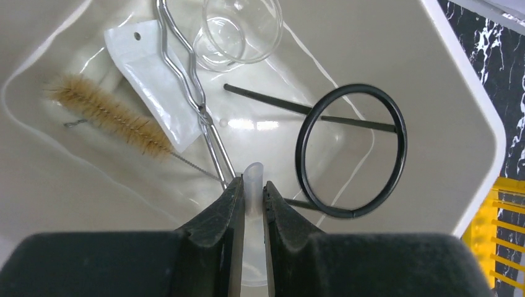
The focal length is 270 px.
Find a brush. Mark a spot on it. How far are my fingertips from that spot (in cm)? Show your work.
Where the fingertips would meet: at (253, 183), depth ≈ 14.9 cm
Brush: at (73, 90), depth ≈ 18.6 cm
Ahead = object depth - fingertip depth = 18.6 - 14.9 = 3.7 cm
Right of the fingertips ≈ -12.7 cm
Down from the fingertips ≈ -6.1 cm
Straight-line distance = √(ahead² + right² + down²) = √(3.7² + (-12.7)² + (-6.1)²) = 14.6 cm
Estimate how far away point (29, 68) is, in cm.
16.0
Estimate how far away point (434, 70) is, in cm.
17.0
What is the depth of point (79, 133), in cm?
19.9
